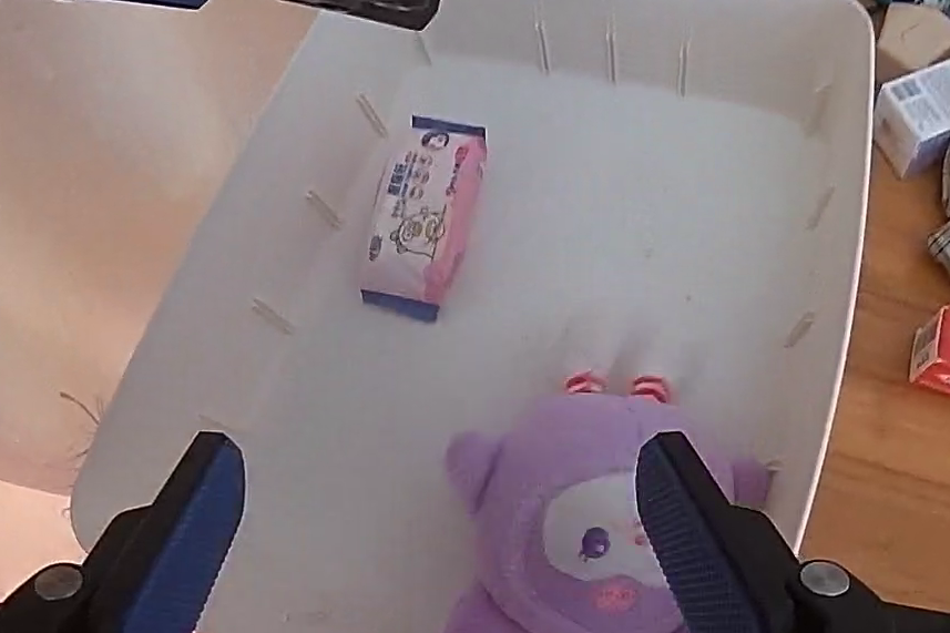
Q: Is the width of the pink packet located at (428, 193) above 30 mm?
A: Yes
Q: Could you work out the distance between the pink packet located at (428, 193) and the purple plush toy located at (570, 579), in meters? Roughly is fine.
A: Around 0.18 m
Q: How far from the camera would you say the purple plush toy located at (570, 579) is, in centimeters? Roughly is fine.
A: Around 19 cm
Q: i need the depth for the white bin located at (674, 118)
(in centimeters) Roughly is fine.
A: Around 29 cm
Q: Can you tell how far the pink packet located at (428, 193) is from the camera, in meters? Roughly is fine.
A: Around 0.30 m
